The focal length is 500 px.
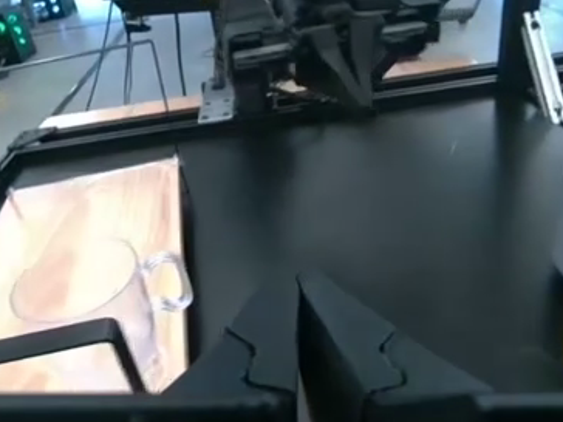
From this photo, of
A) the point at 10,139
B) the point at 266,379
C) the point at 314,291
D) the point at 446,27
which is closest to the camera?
the point at 266,379

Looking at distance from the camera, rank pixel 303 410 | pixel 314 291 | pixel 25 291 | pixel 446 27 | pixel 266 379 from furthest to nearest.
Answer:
pixel 446 27, pixel 25 291, pixel 303 410, pixel 314 291, pixel 266 379

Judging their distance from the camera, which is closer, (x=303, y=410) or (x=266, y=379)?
(x=266, y=379)

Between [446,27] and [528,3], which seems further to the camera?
[446,27]

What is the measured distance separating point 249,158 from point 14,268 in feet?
1.012

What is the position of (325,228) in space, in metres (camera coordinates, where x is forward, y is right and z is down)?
(0.496, 0.042, 0.016)

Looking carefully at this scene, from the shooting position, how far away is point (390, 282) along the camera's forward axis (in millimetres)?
421

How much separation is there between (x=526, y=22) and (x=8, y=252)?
2.189ft

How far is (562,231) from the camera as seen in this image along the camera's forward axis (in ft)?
1.237

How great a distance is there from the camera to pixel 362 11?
42.7cm

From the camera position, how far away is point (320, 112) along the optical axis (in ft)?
2.347

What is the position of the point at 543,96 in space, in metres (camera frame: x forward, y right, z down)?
(0.640, 0.325, -0.143)

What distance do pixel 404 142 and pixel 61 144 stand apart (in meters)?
0.491

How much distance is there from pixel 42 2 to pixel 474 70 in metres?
4.770

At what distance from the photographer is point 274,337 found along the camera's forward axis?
0.072m

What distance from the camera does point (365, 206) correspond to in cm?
51.9

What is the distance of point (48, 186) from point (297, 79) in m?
0.315

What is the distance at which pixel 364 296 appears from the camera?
16.16 inches

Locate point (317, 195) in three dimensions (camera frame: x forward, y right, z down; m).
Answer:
(0.547, 0.038, -0.017)

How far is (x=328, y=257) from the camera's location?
459 mm

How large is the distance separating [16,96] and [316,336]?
4141mm

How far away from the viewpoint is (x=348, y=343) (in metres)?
0.071

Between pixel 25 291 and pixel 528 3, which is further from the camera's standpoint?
pixel 528 3
